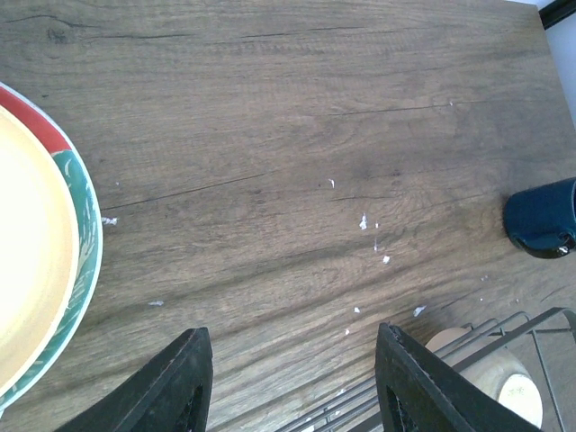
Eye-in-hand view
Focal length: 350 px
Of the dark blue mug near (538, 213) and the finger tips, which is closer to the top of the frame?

the dark blue mug near (538, 213)

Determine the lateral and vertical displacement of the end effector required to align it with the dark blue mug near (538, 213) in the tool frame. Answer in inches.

right: 11.9, then down: 4.0

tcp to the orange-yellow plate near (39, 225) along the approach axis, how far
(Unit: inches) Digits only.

4.6

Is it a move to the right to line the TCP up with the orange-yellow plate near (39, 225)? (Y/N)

N

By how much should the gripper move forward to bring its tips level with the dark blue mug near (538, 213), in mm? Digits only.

318

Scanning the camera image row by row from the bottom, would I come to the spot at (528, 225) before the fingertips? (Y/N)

N

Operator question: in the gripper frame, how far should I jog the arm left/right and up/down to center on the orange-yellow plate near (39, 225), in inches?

left: 6.0, then down: 0.8

